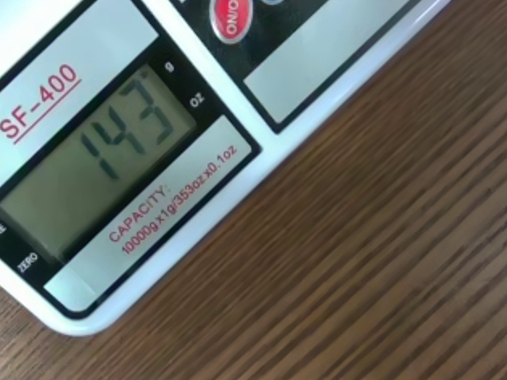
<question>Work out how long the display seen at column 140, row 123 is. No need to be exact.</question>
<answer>5 cm.</answer>
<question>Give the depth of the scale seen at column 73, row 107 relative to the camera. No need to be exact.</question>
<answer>13 cm.</answer>
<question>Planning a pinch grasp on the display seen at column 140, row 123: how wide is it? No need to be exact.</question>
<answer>2 cm.</answer>
